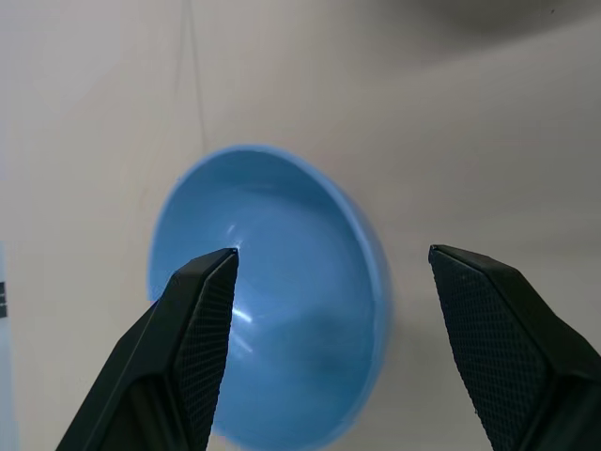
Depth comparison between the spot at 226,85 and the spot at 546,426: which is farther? I think the spot at 226,85.
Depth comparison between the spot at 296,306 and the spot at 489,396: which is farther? I think the spot at 296,306.
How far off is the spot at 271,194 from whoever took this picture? 21.3 cm from the camera.
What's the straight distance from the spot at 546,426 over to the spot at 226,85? I'd say 25.2 cm.
